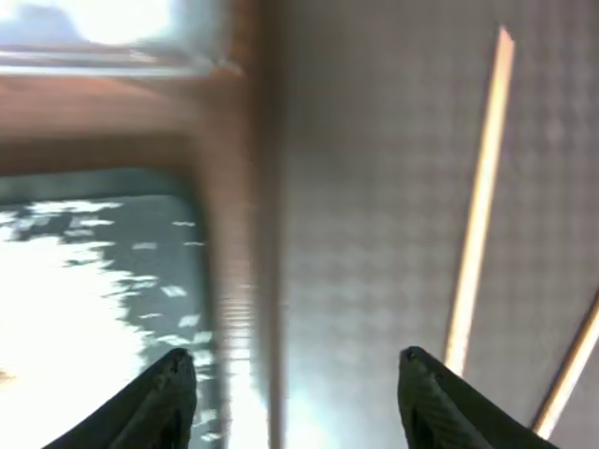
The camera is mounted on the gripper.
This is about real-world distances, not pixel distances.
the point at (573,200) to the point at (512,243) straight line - 48 millimeters
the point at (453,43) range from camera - 228 millimeters
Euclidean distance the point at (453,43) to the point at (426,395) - 213 millimeters
